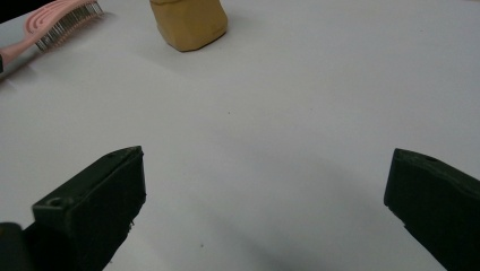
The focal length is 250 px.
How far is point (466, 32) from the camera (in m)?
0.237
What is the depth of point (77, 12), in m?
0.378
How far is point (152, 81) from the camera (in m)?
0.267
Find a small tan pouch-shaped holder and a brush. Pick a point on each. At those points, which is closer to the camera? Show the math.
Small tan pouch-shaped holder: at (193, 19), depth ≈ 26.8 cm
Brush: at (52, 22), depth ≈ 33.9 cm
Comparison: 26.8 < 33.9
Closer: small tan pouch-shaped holder
